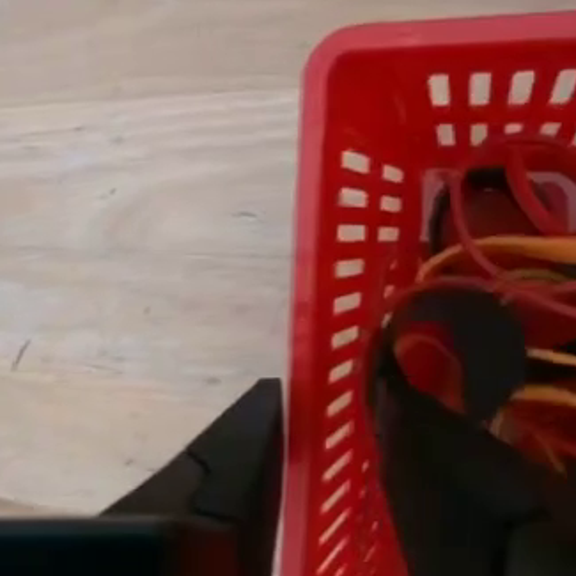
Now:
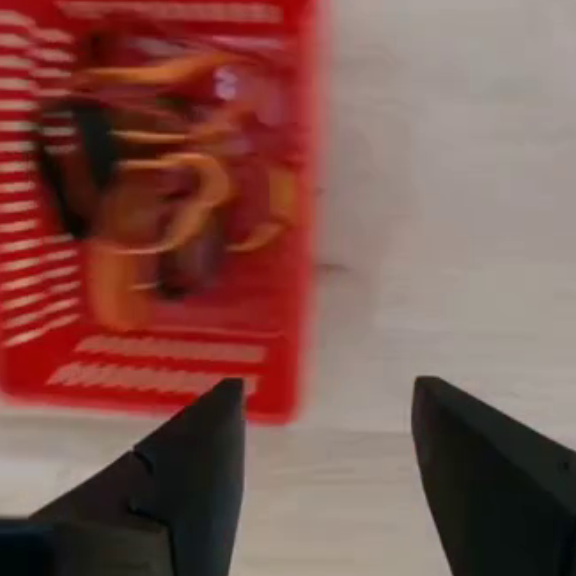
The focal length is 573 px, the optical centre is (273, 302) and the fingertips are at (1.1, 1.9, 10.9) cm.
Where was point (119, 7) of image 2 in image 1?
[527, 133]
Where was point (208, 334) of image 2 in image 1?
out of view
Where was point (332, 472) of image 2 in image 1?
out of view
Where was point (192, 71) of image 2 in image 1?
out of view
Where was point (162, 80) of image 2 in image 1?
out of view
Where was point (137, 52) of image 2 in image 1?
[557, 206]
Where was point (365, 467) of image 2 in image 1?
out of view
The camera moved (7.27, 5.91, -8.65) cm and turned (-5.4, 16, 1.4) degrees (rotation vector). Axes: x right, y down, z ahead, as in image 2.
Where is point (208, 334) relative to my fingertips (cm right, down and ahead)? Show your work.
Match in image 1: out of view, so can't triangulate
Estimated depth: about 25.5 cm
Right of the camera = (x - centre x) * depth / focal length = (208 - 273) * 25.5 / 573 = -2.9 cm
Down from the camera = (y - centre y) * depth / focal length = (334 - 302) * 25.5 / 573 = 1.4 cm
Offset = (right, down, depth) - fingertips = (-2.9, 1.4, 25.5) - (1.1, 1.9, 10.9) = (-4.0, -0.5, 14.6) cm
Between the fingers? no
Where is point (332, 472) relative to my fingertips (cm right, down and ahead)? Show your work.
Match in image 1: out of view, so can't triangulate
Estimated depth: about 27.0 cm
Right of the camera = (x - centre x) * depth / focal length = (332 - 273) * 27.0 / 573 = 2.8 cm
Down from the camera = (y - centre y) * depth / focal length = (472 - 302) * 27.0 / 573 = 8.0 cm
Offset = (right, down, depth) - fingertips = (2.8, 8.0, 27.0) - (1.1, 1.9, 10.9) = (1.7, 6.1, 16.1) cm
Between the fingers? no
